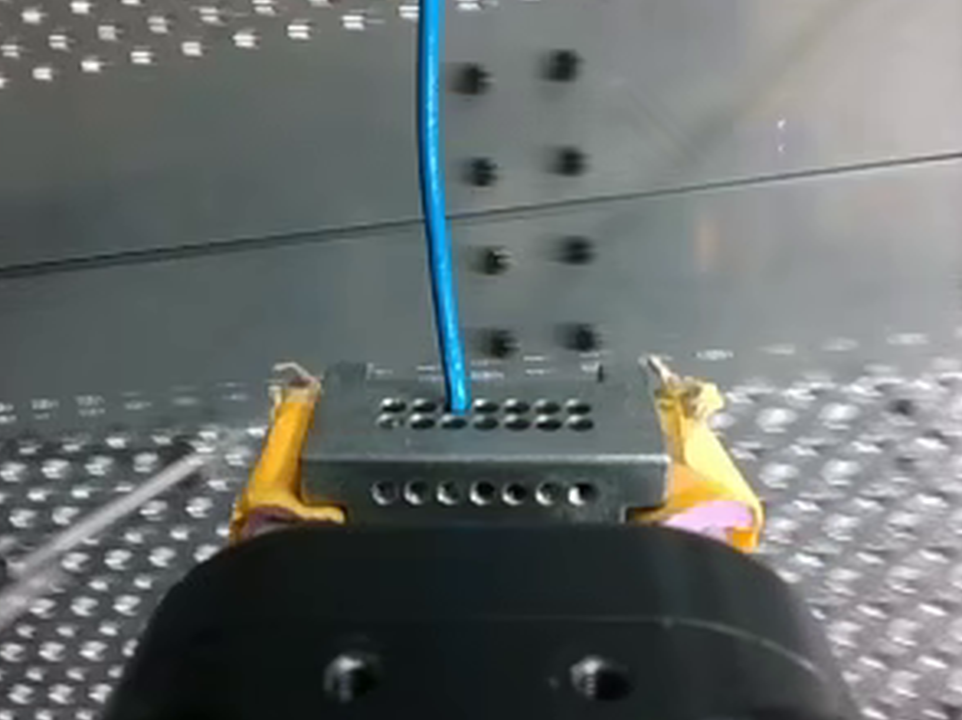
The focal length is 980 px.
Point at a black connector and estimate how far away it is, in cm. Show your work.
Location: (479, 463)
Endpoints: (305, 447), (661, 439)
Apparent span = sqrt((661 - 305)**2 + (447 - 439)**2) = 356 px
Physical span ~ 4.1 cm
Depth = focal length * physical span / apparent span = 980 * 4.1 / 356 = 11.3 cm
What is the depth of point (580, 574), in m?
0.08
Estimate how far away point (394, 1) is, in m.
0.33
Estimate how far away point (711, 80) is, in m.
0.31
